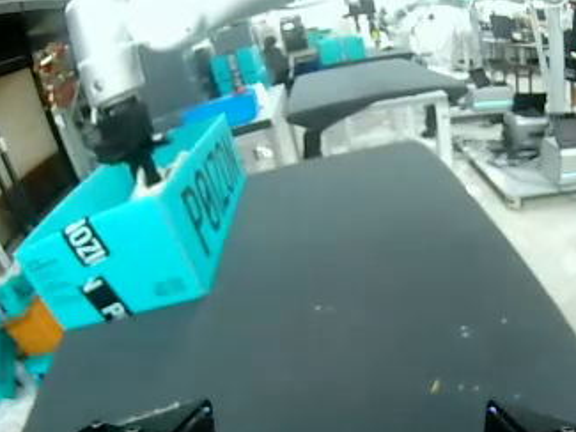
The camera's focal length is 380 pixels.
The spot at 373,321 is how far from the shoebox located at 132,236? approximately 12.0 in
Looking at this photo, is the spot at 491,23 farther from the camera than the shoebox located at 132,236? yep
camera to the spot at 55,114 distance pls approximately 133.0 in
